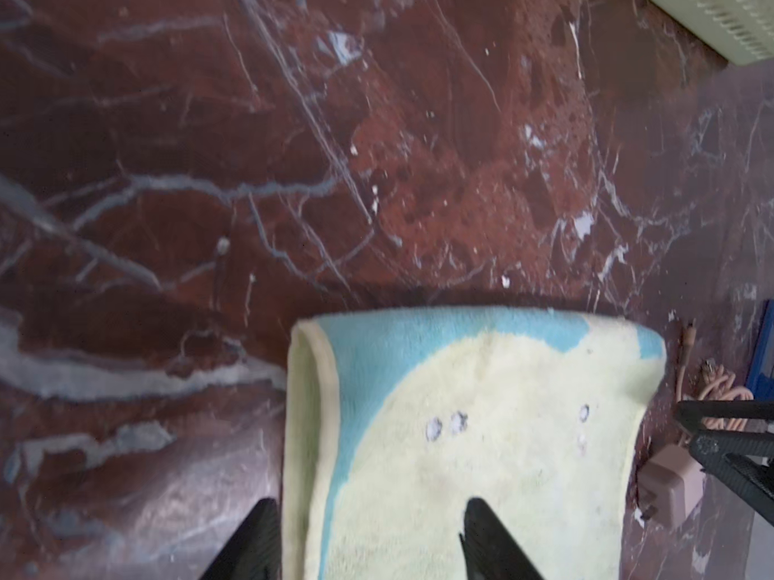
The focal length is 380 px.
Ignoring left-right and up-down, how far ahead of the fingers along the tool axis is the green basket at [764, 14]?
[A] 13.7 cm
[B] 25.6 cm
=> [B] 25.6 cm
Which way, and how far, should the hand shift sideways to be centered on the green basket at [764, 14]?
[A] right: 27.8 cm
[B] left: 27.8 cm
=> [A] right: 27.8 cm
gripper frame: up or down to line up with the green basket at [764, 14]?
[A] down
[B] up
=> [B] up
